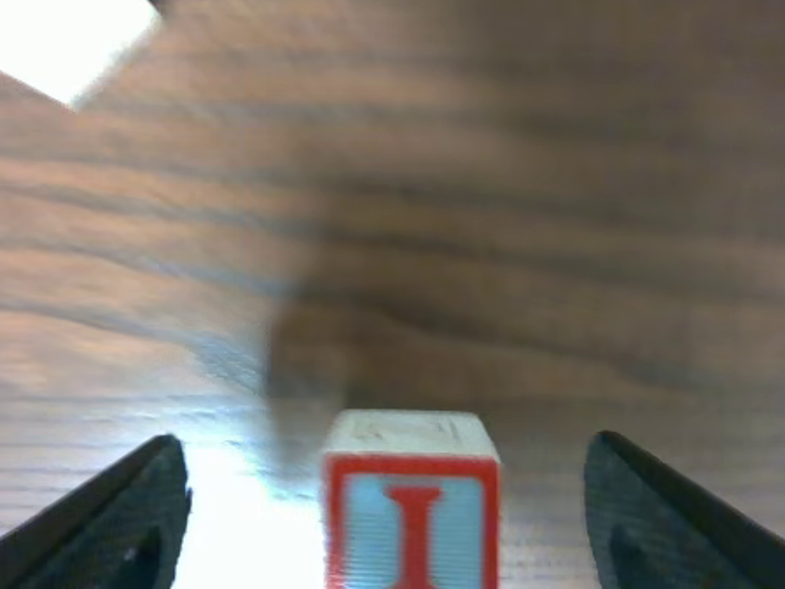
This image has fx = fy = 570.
Lateral shift needed to align the end effector with the red-edged block at (411, 460)?
0.6 centimeters right
How much should the hand move up or down, in its own frame, to line up with the red-edged block at (411, 460)?
0.4 centimeters up
